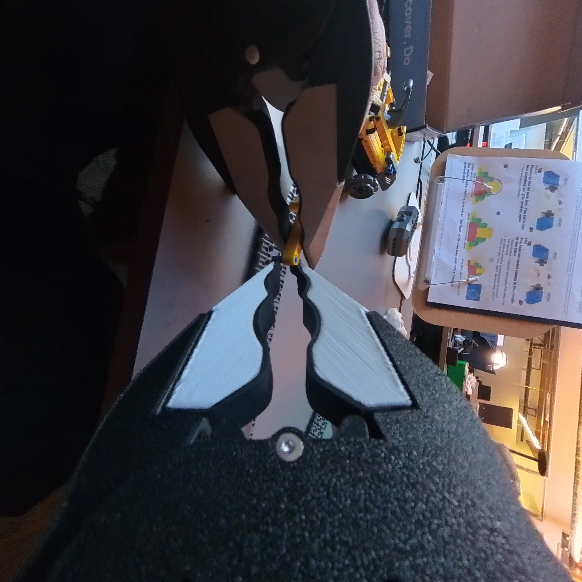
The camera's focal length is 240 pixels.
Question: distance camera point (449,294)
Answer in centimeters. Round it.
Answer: 46 centimeters.

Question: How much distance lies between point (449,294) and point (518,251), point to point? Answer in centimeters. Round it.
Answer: 14 centimeters.

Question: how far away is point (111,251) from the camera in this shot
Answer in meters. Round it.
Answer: 0.62 meters.

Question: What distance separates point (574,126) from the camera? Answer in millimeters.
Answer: 4833 millimeters.

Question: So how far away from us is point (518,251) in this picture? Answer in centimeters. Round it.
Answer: 44 centimeters.

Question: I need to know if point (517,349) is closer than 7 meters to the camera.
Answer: Yes.

